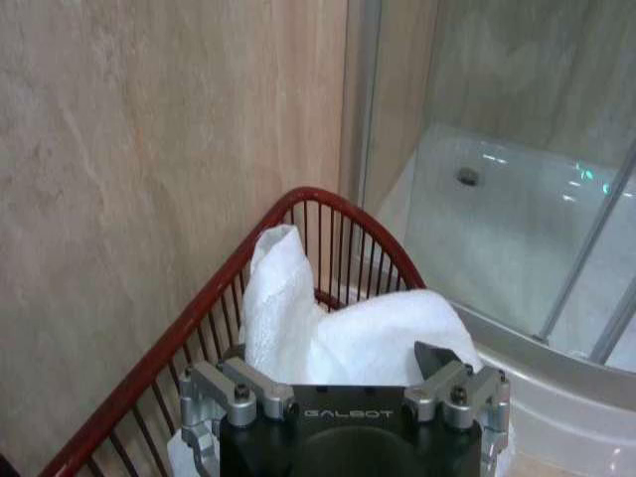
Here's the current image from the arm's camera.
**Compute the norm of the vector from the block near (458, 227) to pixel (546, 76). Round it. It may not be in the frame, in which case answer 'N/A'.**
N/A

**Depth estimate for pixel (306, 169), please. Round it.**
Looks like 47 cm.

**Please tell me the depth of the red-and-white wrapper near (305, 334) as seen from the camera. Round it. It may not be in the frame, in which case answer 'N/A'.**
N/A

**From the camera, how far is pixel (88, 230)? Round it.**
It's about 22 cm away.

**Where in the image can you see the hamper? It may not be in the frame, in which case answer 'N/A'.**
(298, 195)

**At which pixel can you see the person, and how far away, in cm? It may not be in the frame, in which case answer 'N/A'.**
N/A

